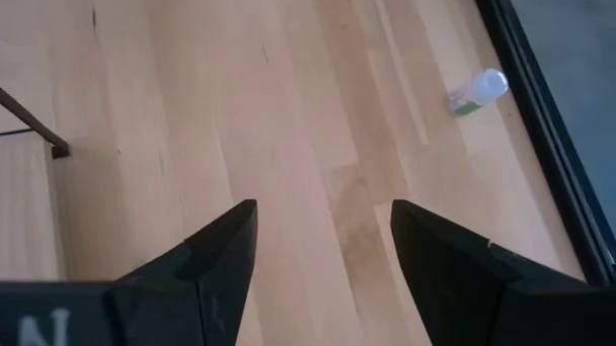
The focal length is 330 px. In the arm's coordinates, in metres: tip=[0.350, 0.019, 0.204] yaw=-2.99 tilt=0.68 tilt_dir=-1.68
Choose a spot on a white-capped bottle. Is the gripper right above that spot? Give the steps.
White-capped bottle: pixel (477, 93)
Going straight down, the gripper lands at: (256, 248)
Gap right in the picture ≈ 0.232 m
Gap up in the picture ≈ 0.166 m
Picture right, in the arm's axes = (cos(yaw), sin(yaw)) = (cos(-2.99), sin(-2.99)) = (-0.989, -0.151)
Picture up, in the arm's axes = (-sin(yaw), cos(yaw)) = (0.151, -0.989)
Move = gap right × picture right + gap up × picture up = 0.232 × (-0.989, -0.151) + 0.166 × (0.151, -0.989) = (-0.204, -0.199) m
New position = tip + move = (0.350, 0.019) + (-0.204, -0.199) = (0.146, -0.180) m
Length of the move = √((-0.204)² + (-0.199)²) = 0.285 m
Lined up (within 0.02 m)? 0.285 ≥ 0.02, so no
